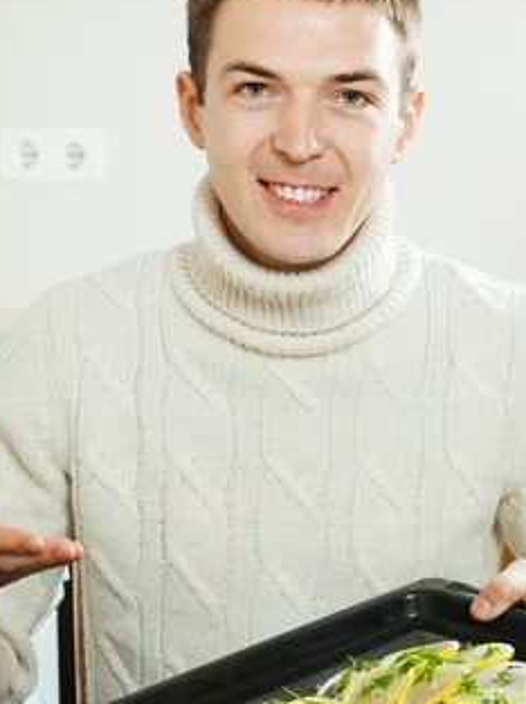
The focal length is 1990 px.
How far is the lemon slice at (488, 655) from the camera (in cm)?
150.0
